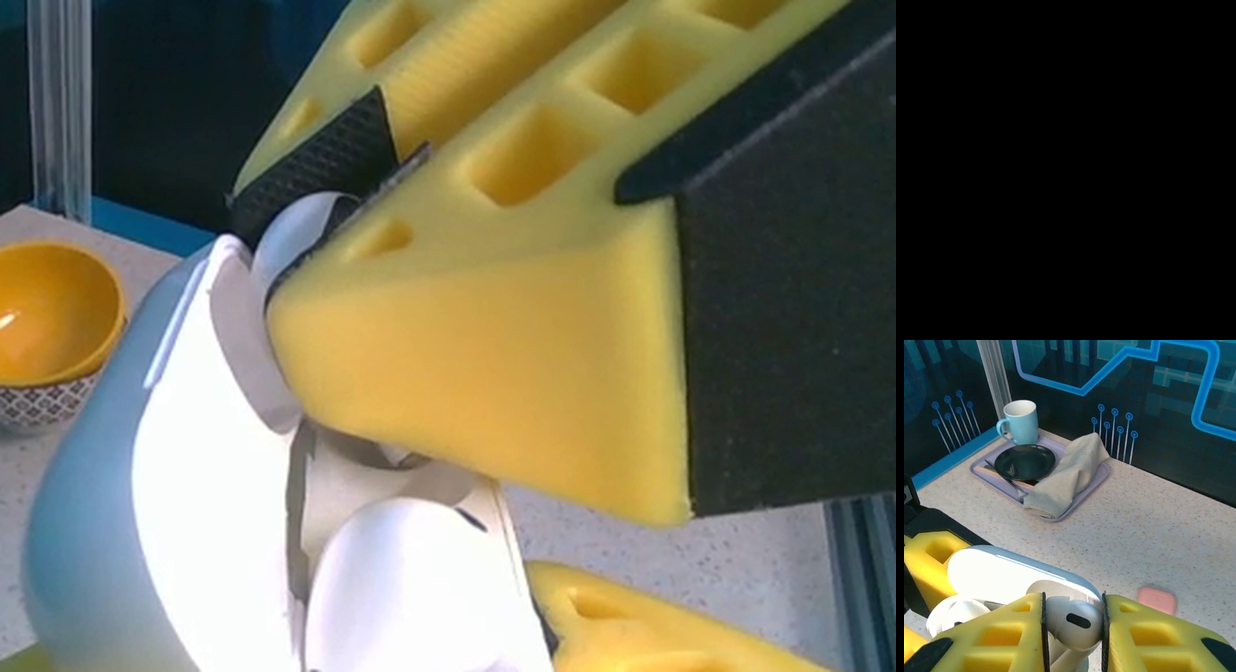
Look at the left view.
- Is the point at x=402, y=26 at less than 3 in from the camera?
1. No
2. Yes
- 1
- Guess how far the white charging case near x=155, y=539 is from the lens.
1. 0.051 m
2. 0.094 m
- 1
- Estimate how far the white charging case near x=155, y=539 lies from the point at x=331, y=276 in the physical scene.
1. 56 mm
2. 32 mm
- 2
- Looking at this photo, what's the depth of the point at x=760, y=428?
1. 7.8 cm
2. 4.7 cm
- 1
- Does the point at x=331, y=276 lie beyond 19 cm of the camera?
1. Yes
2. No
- 2
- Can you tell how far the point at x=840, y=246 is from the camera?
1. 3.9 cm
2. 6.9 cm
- 2
